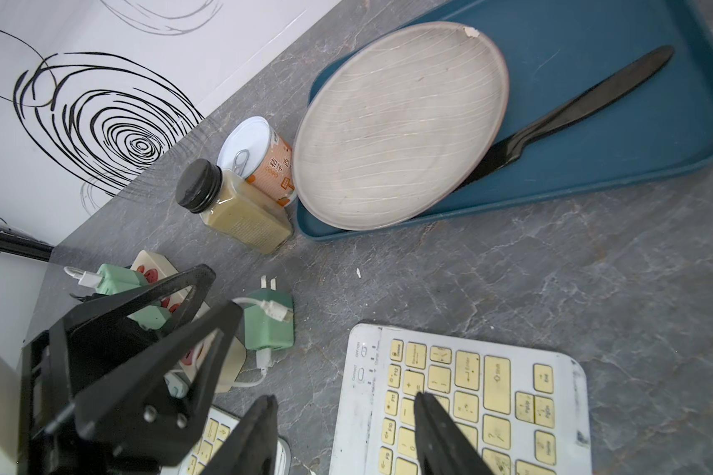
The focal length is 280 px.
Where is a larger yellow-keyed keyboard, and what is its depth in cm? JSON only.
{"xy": [510, 394], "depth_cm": 16.8}
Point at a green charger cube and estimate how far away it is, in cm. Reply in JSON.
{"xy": [268, 333], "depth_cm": 23.0}
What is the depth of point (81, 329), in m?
0.159
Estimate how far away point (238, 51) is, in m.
0.471
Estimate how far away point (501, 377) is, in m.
0.172
